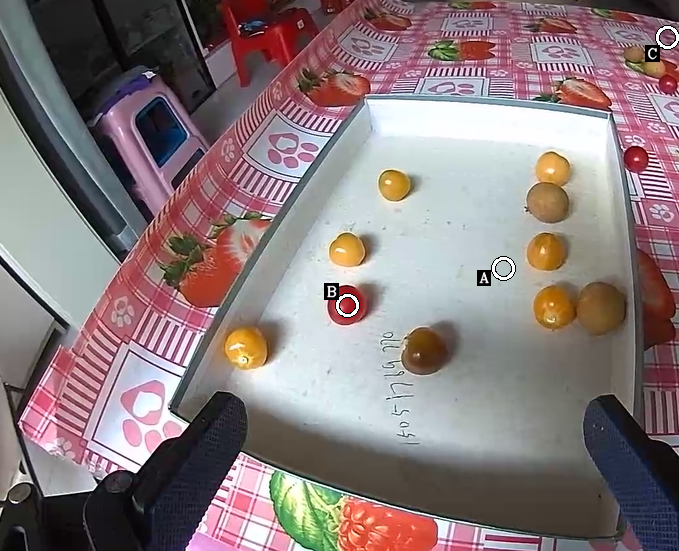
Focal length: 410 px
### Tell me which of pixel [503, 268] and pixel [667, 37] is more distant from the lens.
pixel [667, 37]

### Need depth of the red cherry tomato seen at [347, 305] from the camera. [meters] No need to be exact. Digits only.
0.21

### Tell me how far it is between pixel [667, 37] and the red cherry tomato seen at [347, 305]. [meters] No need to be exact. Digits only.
0.65

